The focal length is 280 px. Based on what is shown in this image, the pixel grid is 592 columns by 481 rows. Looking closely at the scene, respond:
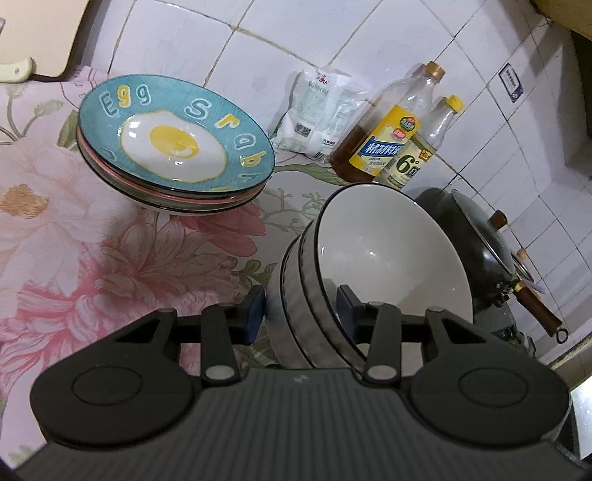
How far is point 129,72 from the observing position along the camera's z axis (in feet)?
0.957

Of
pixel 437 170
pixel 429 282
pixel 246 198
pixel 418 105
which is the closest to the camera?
pixel 429 282

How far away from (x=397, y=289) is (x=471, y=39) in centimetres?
48.9

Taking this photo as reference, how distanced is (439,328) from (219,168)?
23.2 centimetres

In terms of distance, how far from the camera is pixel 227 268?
211mm

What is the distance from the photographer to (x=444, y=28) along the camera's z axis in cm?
32.4

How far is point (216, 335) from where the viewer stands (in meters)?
0.075

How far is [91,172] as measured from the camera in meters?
0.184

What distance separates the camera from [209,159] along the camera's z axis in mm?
251

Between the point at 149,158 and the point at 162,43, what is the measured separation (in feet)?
0.704

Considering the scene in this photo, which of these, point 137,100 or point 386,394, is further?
point 137,100

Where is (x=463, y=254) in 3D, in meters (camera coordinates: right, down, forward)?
(0.318, 0.049, 0.461)

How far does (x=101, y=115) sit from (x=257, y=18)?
0.793 ft

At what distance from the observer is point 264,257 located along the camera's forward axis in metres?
0.242

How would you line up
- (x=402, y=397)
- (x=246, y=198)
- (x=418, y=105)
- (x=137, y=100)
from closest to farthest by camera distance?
1. (x=402, y=397)
2. (x=246, y=198)
3. (x=137, y=100)
4. (x=418, y=105)

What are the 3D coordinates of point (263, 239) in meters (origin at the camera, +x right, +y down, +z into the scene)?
(-0.032, 0.009, 0.257)

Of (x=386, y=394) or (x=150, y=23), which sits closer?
(x=386, y=394)

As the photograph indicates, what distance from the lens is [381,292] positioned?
7.23 inches

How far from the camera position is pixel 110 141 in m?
0.185

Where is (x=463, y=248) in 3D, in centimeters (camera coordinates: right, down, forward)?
(31.6, 3.8, 46.0)

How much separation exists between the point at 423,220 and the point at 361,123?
0.321m
